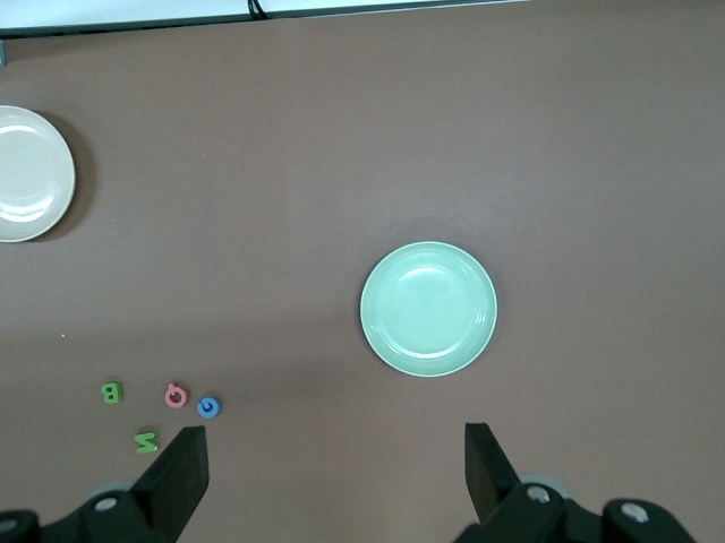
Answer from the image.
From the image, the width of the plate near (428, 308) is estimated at 197 mm.
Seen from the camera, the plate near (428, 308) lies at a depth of 655 mm.
